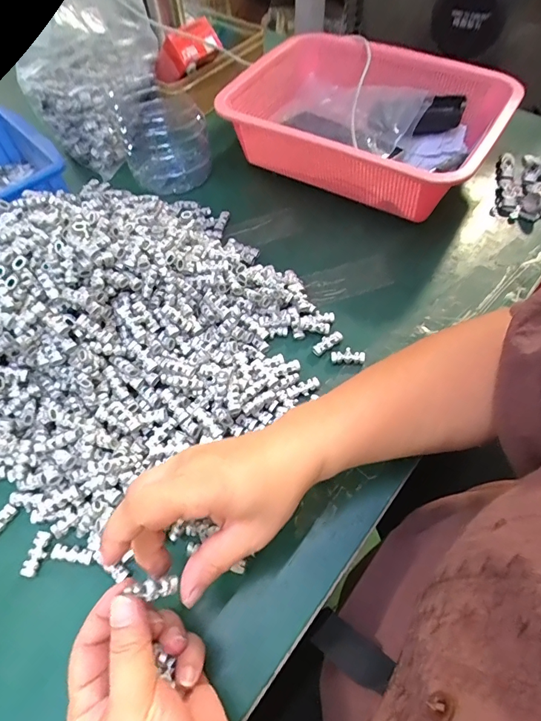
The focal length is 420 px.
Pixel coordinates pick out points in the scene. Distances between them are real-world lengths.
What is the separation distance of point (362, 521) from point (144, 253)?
29.2cm

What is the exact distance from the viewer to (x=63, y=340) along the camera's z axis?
0.350 m

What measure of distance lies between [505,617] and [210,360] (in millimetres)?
270

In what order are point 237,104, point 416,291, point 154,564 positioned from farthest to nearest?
point 237,104 → point 416,291 → point 154,564

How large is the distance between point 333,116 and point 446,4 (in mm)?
199

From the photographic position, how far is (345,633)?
12.01 inches

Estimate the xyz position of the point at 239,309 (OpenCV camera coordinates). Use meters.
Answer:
(-0.029, -0.048, 0.402)

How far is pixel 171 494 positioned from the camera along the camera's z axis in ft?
0.737

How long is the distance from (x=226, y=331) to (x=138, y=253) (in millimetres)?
105

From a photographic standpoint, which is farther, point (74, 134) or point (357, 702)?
point (74, 134)

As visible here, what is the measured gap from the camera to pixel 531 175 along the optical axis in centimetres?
50.8

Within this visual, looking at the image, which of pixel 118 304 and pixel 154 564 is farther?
pixel 118 304

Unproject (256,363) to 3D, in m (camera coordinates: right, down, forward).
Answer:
(-0.012, 0.003, 0.376)

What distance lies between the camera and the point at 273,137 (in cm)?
47.2

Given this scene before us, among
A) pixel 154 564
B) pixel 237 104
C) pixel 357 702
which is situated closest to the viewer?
pixel 154 564

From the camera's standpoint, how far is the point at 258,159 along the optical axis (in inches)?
20.56

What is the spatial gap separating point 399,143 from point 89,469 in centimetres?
48.7

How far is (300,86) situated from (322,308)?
1.169 feet

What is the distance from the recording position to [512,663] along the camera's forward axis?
17.8 cm

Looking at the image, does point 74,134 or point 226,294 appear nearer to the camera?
point 226,294

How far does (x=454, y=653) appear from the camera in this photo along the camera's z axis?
0.648 ft

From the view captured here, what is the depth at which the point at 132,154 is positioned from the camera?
50.3 centimetres

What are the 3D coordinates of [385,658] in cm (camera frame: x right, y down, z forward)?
(7.8, 20.1, 28.6)
